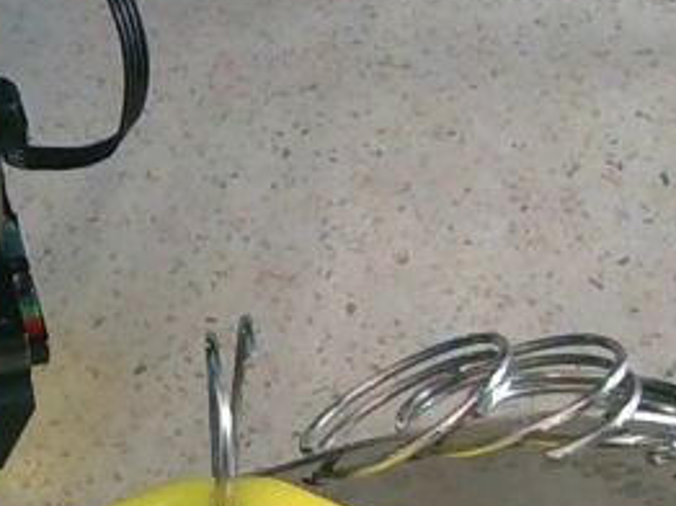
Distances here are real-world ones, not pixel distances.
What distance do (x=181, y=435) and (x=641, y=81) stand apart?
0.200 metres

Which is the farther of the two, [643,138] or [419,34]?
[419,34]

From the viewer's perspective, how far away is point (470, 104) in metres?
0.372

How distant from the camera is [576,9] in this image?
1.263 feet

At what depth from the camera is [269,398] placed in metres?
0.328

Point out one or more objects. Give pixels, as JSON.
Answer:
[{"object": "silvery coiled-wire keyring", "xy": [558, 414]}]

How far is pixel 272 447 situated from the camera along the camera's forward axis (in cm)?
32.0

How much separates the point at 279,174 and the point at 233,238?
0.031 m

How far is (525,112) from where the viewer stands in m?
0.366

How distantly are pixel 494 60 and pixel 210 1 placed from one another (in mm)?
128

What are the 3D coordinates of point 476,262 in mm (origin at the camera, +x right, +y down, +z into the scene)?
(44, 2, 339)

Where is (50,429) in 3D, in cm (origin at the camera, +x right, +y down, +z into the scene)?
(-9.7, 6.0, 33.7)

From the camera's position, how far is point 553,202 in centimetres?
34.5

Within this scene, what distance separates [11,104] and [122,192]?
142mm

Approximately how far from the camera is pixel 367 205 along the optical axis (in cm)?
35.8

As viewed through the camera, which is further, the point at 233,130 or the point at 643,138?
the point at 233,130

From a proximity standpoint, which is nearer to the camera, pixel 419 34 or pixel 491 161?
pixel 491 161

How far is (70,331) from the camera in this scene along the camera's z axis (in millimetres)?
355
